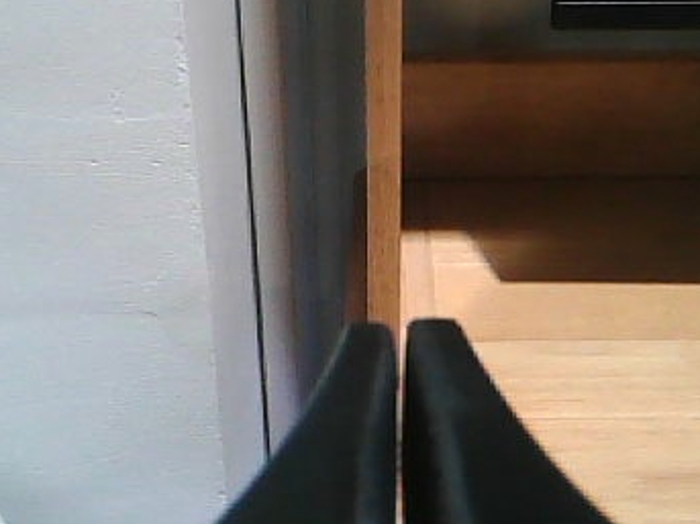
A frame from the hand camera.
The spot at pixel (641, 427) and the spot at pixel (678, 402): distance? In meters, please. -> 0.026 meters
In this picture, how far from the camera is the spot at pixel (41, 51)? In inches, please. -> 15.1 inches
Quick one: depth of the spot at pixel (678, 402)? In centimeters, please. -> 43.6 centimeters
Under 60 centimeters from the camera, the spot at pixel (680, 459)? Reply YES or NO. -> YES
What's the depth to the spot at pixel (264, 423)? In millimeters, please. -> 514 millimeters
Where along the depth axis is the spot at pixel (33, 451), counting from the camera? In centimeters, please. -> 47.8 centimeters
